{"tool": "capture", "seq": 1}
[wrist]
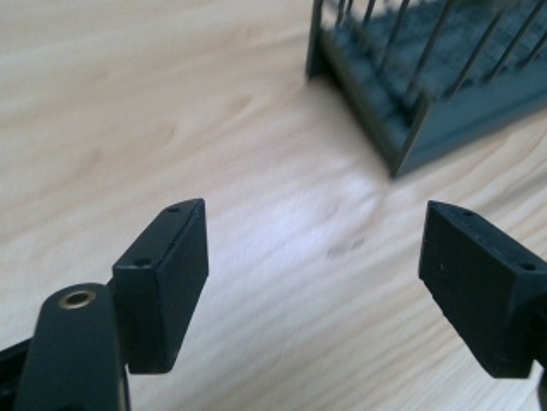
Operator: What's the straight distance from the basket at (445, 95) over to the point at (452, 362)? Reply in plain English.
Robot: It's about 144 mm.
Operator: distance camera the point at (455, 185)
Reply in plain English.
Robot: Around 207 mm.
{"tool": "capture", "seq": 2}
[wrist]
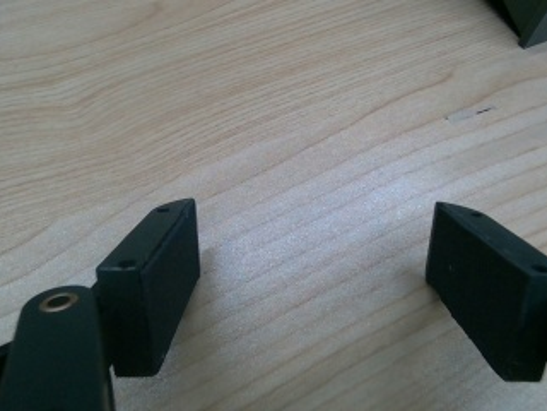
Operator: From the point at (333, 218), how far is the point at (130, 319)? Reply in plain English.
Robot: Best guess: 70 mm.
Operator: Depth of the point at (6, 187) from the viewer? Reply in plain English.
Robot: Its depth is about 122 mm.
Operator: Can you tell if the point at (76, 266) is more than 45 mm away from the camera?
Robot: Yes.
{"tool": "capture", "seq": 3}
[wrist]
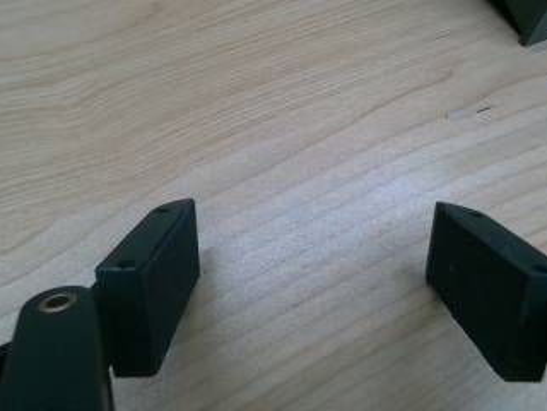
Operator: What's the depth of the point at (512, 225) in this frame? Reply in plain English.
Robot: The point at (512, 225) sits about 116 mm away.
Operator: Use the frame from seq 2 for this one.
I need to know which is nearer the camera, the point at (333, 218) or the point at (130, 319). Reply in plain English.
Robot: The point at (130, 319) is closer to the camera.
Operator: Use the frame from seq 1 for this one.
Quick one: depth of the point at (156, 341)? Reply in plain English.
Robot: Estimated at 72 mm.
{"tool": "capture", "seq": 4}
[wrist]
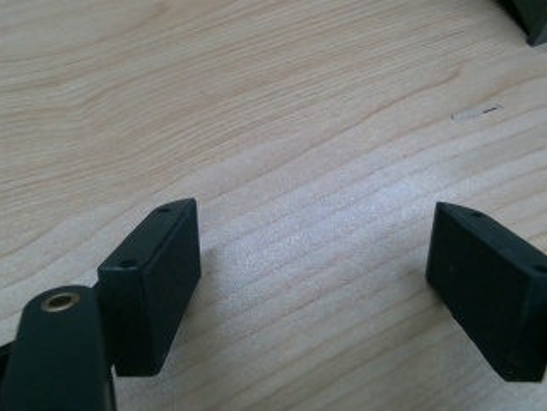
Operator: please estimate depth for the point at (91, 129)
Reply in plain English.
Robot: It's 135 mm away.
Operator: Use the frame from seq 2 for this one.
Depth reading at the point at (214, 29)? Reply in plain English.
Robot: Approximately 162 mm.
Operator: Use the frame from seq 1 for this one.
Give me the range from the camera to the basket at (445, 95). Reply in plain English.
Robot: Somewhere near 212 mm.
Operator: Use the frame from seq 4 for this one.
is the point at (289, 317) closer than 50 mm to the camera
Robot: No.
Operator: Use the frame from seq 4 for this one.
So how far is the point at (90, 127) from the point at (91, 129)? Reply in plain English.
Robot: Estimated: 1 mm.
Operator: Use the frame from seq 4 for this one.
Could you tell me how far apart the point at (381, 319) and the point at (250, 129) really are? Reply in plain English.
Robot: The distance is about 78 mm.
